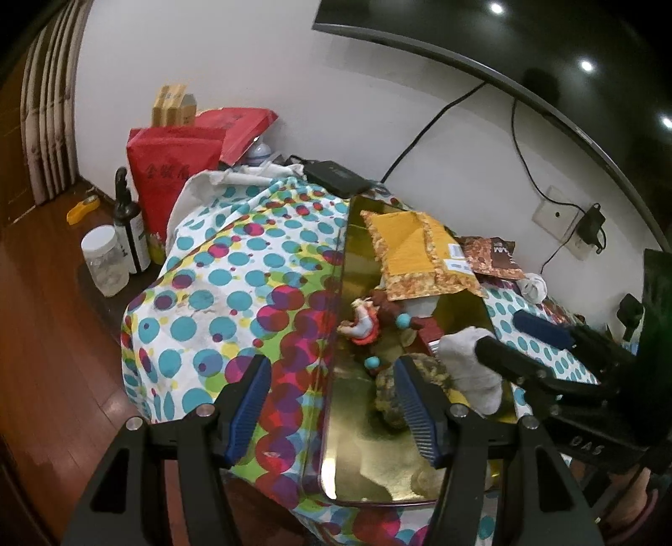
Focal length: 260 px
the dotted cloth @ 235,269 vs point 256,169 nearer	dotted cloth @ 235,269
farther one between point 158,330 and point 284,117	point 284,117
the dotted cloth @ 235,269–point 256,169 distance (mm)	230
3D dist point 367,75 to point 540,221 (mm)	449
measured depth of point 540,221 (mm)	379
